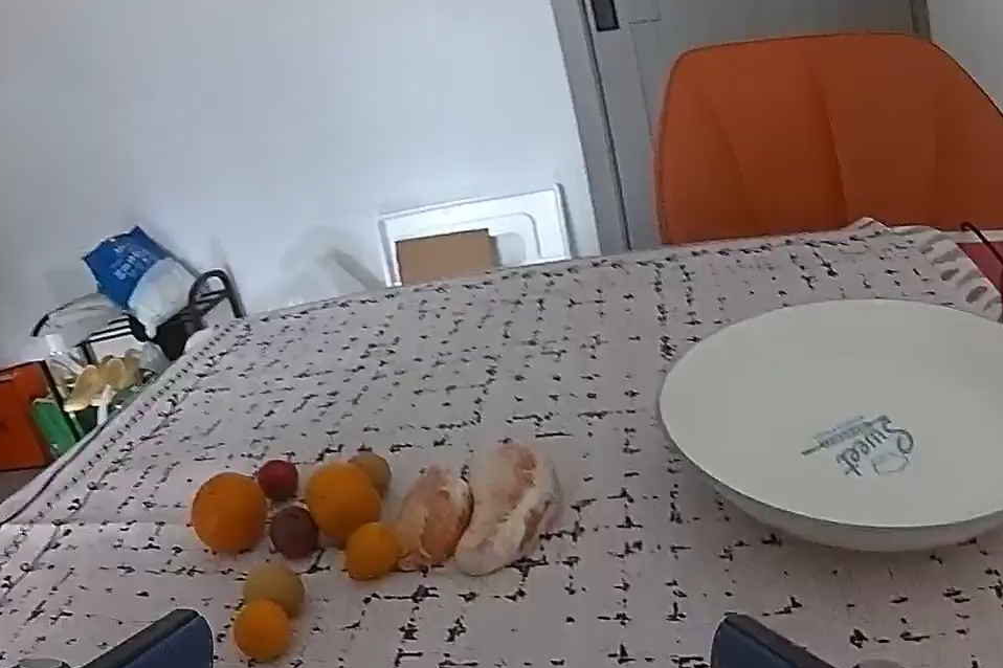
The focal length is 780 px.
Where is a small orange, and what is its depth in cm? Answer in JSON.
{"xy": [228, 508], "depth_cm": 38.4}
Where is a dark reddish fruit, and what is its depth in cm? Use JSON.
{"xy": [275, 474], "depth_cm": 42.4}
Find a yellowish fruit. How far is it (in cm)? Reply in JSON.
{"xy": [275, 583], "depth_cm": 33.5}
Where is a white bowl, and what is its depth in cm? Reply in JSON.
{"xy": [863, 423], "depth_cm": 35.4}
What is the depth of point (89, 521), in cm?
45.4
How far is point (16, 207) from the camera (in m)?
2.091
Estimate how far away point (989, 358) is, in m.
0.331
